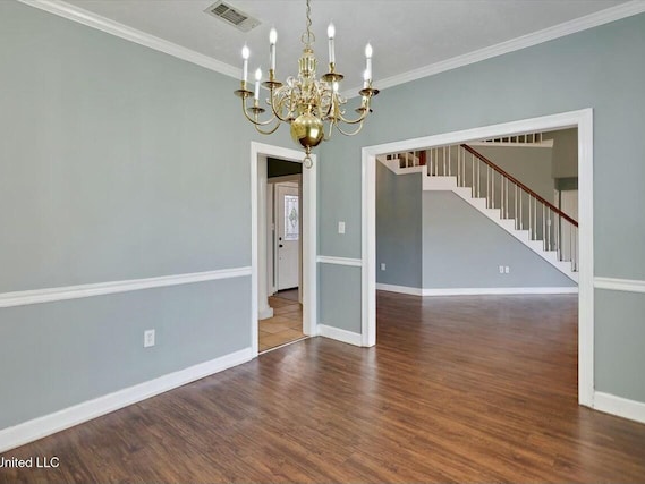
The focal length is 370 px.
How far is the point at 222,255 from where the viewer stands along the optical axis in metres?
3.36

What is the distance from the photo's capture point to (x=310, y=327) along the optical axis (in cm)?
433

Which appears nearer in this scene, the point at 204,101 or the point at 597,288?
the point at 597,288

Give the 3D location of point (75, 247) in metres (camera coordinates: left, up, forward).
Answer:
(1.65, -0.04, 2.47)

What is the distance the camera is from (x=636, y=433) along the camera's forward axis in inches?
90.5

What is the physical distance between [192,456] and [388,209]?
19.7 feet

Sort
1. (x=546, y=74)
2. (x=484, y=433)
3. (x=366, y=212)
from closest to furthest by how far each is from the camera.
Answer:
(x=484, y=433), (x=546, y=74), (x=366, y=212)

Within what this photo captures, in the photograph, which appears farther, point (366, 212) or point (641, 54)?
point (366, 212)

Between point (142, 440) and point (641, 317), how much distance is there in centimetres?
330

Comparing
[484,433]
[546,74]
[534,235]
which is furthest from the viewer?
[534,235]

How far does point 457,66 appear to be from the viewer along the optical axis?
323 centimetres

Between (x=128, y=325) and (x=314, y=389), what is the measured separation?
1.49 metres

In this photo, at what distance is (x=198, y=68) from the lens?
3.16m

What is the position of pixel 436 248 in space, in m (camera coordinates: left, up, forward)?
(-2.12, -0.13, 6.82)

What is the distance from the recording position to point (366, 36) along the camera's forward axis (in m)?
2.83

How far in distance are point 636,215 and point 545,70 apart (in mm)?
1243

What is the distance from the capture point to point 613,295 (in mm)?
2540

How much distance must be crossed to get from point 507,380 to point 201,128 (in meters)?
3.37

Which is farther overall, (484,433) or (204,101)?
(204,101)

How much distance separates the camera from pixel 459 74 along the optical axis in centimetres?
323

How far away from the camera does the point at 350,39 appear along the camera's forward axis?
286cm

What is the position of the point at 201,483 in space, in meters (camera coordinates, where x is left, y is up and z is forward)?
(0.62, -1.23, 1.88)

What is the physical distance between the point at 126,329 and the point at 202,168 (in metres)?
1.42
